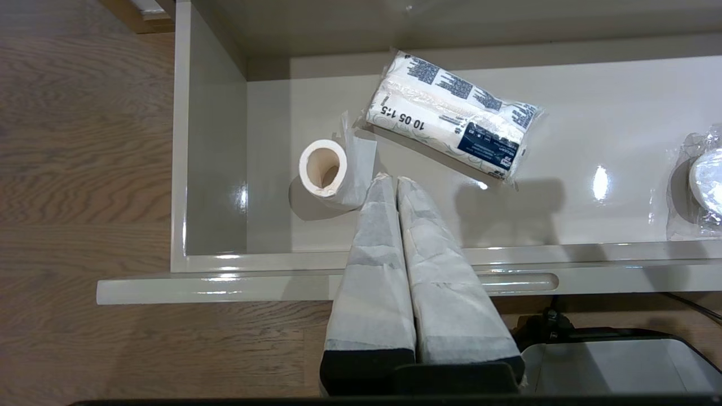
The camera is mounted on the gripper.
point-to-point distance point [462, 136]–the toilet-paper roll @ [322, 170]: 6.9 inches.
est. distance point [163, 350] to point [618, 310]: 42.6 inches.
the toilet-paper roll @ [322, 170] range from camera: 16.8 inches.
camera-to-point [618, 310] distance: 32.8 inches.
distance to point [79, 67] minus distance to point [462, 136]: 22.0 inches.
real distance point [302, 31] to point [64, 382]: 40.5 inches.
range point [498, 165] to point [79, 67]: 45.2 inches.
